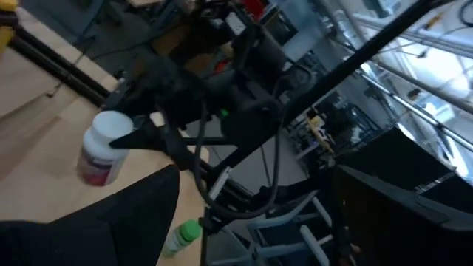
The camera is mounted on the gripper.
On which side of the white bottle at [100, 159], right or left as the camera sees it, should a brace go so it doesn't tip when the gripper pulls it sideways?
right

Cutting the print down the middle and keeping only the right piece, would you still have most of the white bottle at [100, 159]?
no

